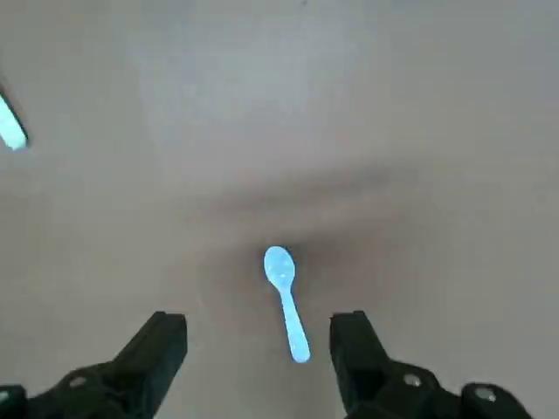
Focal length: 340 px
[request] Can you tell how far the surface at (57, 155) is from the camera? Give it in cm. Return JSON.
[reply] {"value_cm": 35.4}
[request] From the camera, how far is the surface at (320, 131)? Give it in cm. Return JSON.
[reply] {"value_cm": 34.8}
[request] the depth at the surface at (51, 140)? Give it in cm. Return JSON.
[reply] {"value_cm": 35.0}
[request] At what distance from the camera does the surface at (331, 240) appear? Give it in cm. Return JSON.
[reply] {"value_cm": 37.8}
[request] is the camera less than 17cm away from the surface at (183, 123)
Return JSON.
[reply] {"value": false}
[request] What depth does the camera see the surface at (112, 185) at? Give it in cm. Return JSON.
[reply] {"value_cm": 36.2}
